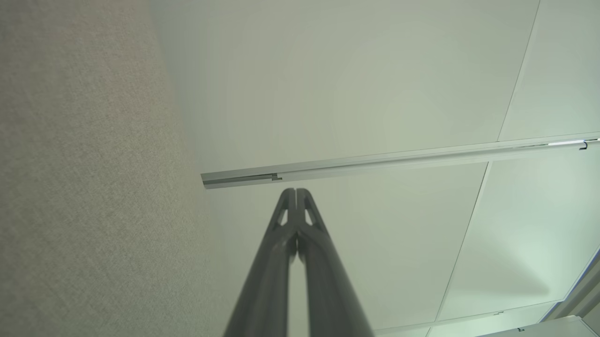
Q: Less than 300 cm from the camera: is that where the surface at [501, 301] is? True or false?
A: true
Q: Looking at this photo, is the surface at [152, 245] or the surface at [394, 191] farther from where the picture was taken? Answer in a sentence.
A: The surface at [394, 191] is farther.
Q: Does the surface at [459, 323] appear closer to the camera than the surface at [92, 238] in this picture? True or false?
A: false
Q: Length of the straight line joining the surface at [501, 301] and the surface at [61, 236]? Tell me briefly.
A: Around 183.1 cm.
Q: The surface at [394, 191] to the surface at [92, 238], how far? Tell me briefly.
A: Around 85.5 cm, point to point.
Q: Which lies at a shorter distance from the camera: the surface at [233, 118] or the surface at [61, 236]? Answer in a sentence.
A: The surface at [61, 236] is closer to the camera.
